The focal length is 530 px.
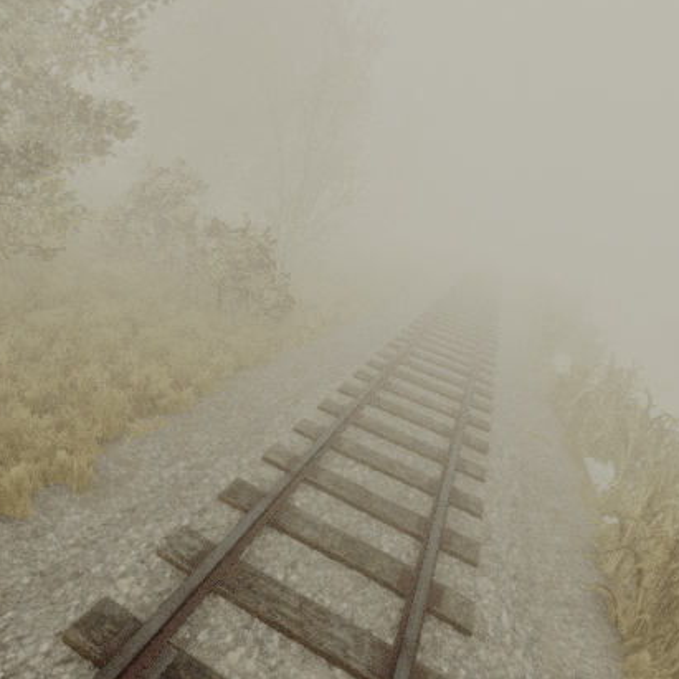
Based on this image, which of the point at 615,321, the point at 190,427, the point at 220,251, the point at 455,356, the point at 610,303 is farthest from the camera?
the point at 610,303

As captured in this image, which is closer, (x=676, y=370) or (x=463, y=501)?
(x=463, y=501)

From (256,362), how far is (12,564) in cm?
644

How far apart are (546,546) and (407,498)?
70.7 inches

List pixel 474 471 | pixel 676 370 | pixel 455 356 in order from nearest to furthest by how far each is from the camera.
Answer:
1. pixel 474 471
2. pixel 455 356
3. pixel 676 370

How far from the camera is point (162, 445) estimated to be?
20.3ft

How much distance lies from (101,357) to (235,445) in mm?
2878

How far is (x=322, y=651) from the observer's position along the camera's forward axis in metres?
4.12

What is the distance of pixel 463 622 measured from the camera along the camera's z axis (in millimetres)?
4912

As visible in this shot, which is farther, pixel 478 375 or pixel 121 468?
pixel 478 375

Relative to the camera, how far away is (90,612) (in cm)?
370

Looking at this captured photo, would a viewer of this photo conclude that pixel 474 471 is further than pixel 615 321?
No

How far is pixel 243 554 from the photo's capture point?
4.81 meters

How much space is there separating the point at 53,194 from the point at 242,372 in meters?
4.49

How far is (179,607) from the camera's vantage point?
149 inches

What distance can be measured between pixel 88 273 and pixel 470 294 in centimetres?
1941

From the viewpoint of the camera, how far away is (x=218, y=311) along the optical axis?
1151 cm

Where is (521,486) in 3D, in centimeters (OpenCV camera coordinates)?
(258, 205, 828)

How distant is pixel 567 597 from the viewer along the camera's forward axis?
6.14 meters

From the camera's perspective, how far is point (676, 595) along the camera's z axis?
18.9 ft

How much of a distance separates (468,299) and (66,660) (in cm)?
2292

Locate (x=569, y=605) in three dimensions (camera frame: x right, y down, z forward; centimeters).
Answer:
(229, 264, 601)

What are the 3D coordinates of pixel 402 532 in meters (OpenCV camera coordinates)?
(0.62, 1.97, 5.92)
